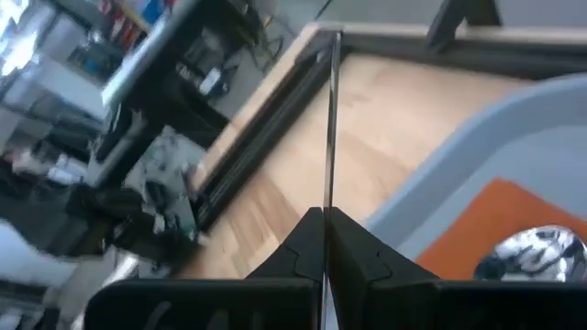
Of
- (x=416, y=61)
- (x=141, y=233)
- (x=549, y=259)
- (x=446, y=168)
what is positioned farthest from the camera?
(x=141, y=233)

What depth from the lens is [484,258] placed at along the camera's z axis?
16.6cm

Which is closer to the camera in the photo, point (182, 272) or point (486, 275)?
point (486, 275)

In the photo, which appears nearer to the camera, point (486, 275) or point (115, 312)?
point (115, 312)

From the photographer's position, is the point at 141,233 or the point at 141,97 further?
the point at 141,97

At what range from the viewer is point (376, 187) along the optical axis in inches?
9.81

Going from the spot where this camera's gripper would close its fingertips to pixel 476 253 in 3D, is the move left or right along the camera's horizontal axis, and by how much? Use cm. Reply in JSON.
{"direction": "right", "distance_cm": 9.5}

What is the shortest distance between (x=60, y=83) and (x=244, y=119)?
3.313 meters

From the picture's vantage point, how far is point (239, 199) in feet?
1.266

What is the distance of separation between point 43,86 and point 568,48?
3730 millimetres

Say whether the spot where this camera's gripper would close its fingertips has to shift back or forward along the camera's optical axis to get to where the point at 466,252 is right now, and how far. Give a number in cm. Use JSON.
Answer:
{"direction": "forward", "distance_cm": 6.6}

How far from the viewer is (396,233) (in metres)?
0.207

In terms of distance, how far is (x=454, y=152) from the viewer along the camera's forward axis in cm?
20.0

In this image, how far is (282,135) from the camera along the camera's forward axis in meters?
0.392

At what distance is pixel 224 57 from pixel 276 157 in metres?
2.966

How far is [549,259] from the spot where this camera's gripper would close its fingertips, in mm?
119

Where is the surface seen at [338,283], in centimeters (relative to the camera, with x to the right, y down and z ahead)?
(1.2, 3.2, 8.1)

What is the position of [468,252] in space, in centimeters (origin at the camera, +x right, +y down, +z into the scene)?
(10.3, 5.1, 17.4)

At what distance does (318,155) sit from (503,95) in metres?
0.171

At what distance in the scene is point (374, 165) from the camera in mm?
263

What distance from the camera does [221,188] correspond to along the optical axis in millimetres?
402

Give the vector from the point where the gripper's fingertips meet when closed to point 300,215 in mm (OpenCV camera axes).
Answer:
(-5, 30, 185)

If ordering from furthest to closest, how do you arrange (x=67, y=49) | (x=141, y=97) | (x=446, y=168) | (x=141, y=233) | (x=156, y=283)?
(x=67, y=49)
(x=141, y=97)
(x=141, y=233)
(x=446, y=168)
(x=156, y=283)

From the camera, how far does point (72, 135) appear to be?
9.244 ft

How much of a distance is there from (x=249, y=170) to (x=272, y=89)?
15.0 cm

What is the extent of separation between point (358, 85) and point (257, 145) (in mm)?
149

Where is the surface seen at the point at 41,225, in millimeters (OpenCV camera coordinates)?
(-261, 61, 303)
